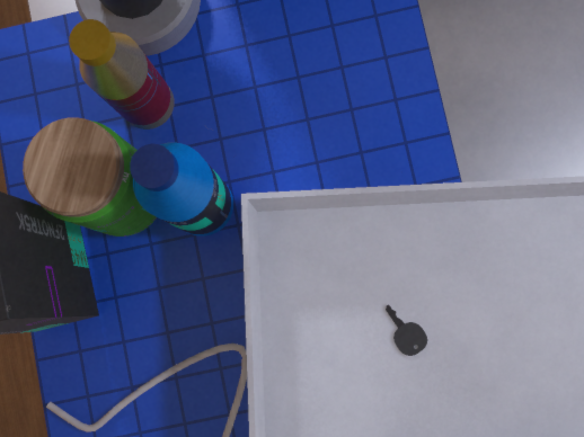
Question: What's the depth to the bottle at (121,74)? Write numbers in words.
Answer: five hundred twenty-two millimetres

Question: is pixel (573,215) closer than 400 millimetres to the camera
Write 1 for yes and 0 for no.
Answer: 0

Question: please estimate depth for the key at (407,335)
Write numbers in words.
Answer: five hundred ninety-five millimetres

